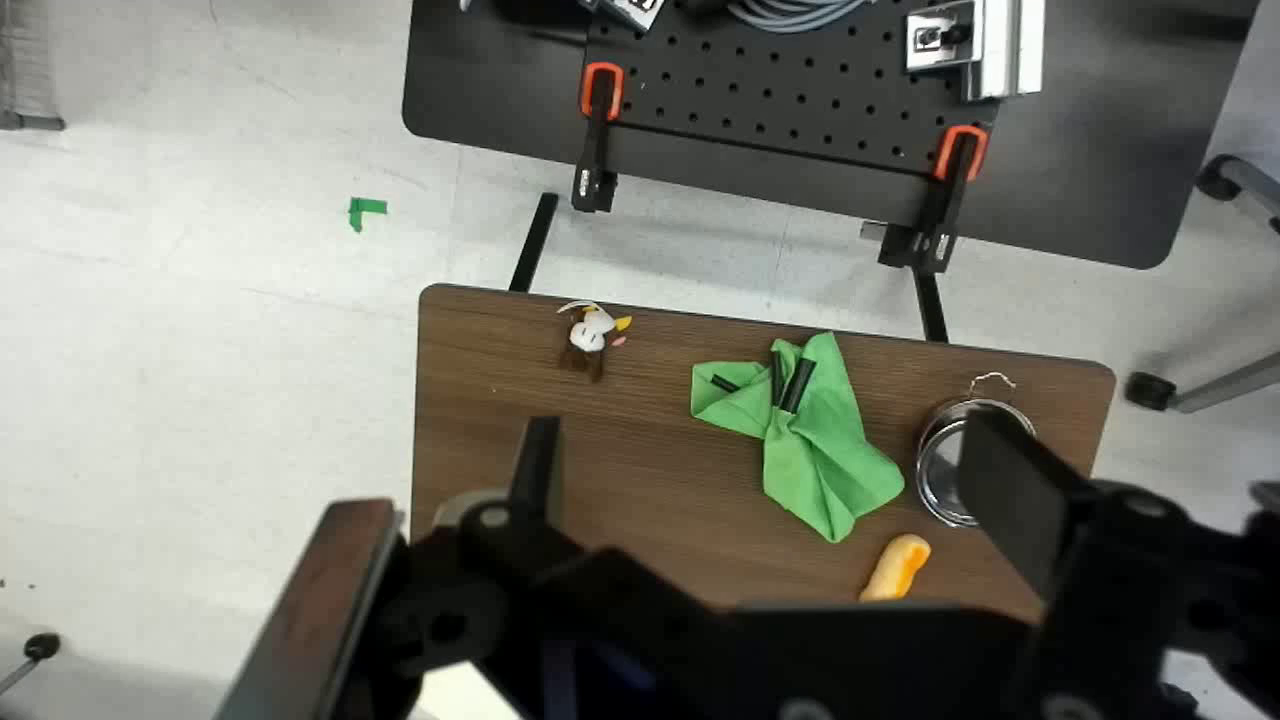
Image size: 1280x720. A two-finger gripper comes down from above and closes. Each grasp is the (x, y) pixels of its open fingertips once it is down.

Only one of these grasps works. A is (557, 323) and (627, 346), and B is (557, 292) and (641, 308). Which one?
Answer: A

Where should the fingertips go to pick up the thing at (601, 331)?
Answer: [[573, 309], [613, 354]]

